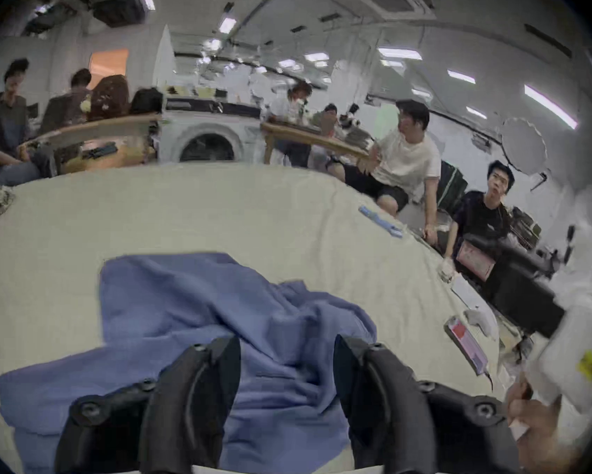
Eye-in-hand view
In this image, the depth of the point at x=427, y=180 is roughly 1111 millimeters.
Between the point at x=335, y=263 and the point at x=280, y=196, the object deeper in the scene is the point at x=280, y=196.
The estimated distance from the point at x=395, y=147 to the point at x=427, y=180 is 340 millimeters.
